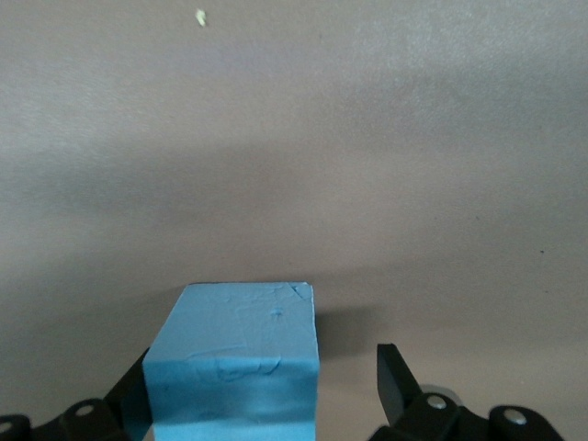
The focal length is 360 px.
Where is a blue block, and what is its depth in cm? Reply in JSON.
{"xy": [231, 360], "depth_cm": 11.9}
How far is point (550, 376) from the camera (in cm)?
20.4
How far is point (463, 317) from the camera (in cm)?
19.1
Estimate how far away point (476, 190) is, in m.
0.17
